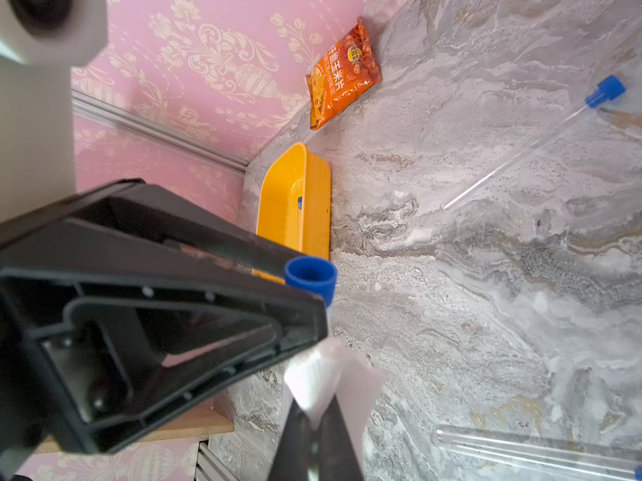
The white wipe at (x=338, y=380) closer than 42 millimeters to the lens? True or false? false
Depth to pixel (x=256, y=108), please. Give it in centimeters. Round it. Approximately 74 centimeters.
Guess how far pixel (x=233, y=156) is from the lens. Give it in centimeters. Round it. It's about 93 centimeters away.
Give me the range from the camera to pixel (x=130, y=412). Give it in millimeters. The camera is 89 millimeters from pixel (x=130, y=412).
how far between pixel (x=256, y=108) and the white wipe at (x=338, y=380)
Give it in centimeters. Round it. It's about 75 centimeters.
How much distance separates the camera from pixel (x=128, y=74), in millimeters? It's roughly 656 millimeters from the lens.
